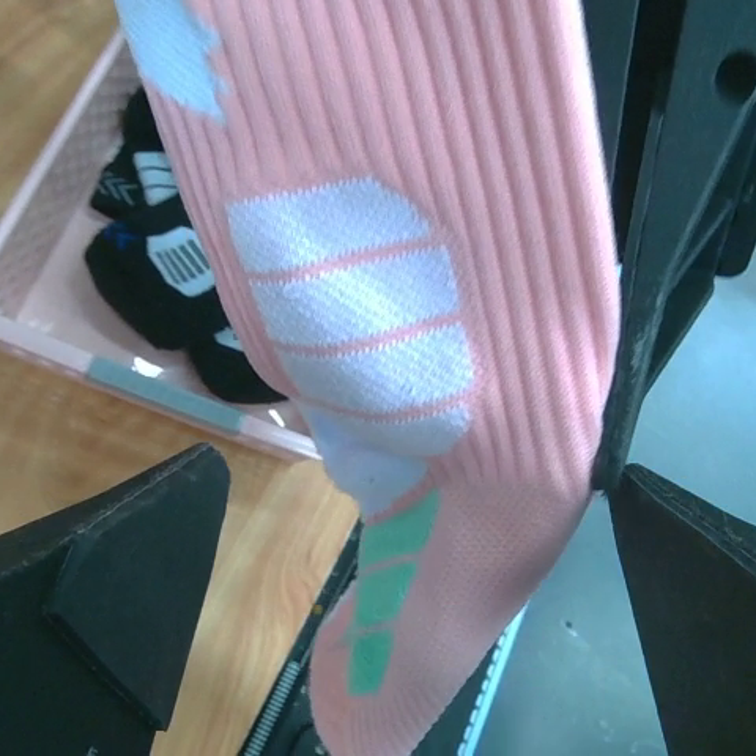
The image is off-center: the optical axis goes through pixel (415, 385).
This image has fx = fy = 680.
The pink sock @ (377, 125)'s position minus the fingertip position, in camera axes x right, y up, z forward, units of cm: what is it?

(-0.5, 5.6, -5.0)

